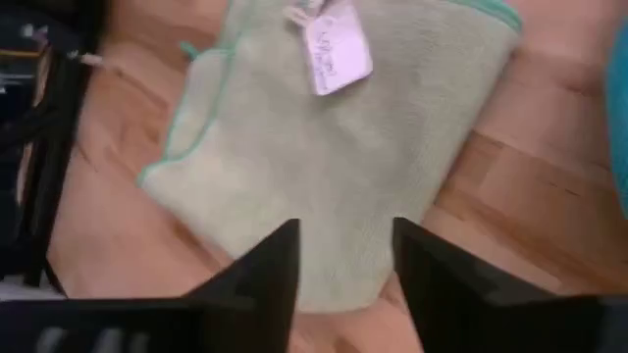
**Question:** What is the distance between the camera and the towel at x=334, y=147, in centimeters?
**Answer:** 20.6

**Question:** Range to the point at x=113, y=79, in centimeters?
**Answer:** 36.0

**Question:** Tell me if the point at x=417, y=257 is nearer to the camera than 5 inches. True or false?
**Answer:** True

